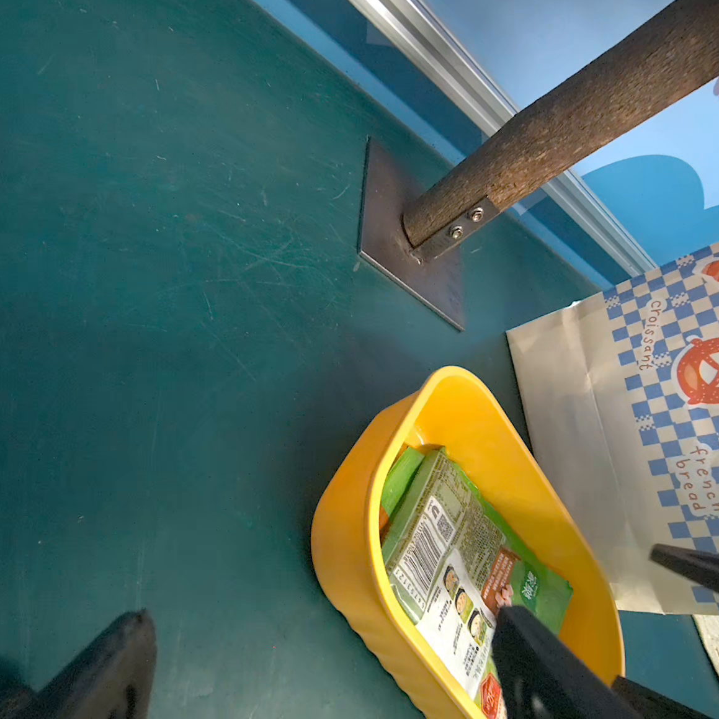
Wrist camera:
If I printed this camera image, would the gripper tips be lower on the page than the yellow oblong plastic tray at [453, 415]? Yes.
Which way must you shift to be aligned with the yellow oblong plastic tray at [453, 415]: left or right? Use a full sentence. In this image, the yellow oblong plastic tray sits on the gripper's right.
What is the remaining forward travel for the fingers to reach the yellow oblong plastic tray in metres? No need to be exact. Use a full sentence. In the gripper's forward direction, the gap from the tips to the yellow oblong plastic tray measures 0.17 m.
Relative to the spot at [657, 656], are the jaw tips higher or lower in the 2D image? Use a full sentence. In the 2D image, the jaw tips appear higher than the spot at [657, 656].
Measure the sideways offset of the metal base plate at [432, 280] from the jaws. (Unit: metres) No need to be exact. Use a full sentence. The TCP must translate sideways to align with the metal base plate, by 0.10 m right.
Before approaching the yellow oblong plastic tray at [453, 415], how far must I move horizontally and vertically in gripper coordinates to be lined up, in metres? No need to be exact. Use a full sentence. It's 0.08 m right and 0.06 m down in the gripper's frame.
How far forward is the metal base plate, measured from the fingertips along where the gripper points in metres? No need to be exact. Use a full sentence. Depth-wise, along the approach, the metal base plate lies in front of the fingers by 0.31 m.
